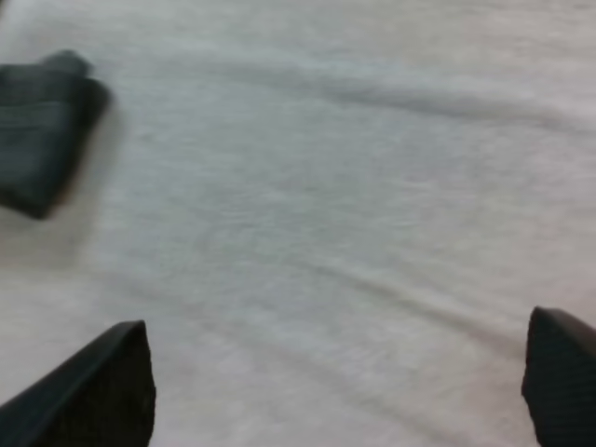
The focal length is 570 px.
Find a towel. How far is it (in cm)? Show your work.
Position in the image: (42, 130)
Edge pixels: (53, 55), (53, 206)
Size in the image = 206 - 55 = 151 px
Physical size ≈ 14.4 cm
Depth = focal length * physical size / size in the image = 570 * 14.4 / 151 = 54.4 cm
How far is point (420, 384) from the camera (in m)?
0.392
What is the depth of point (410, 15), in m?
0.482
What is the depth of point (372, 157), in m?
0.455
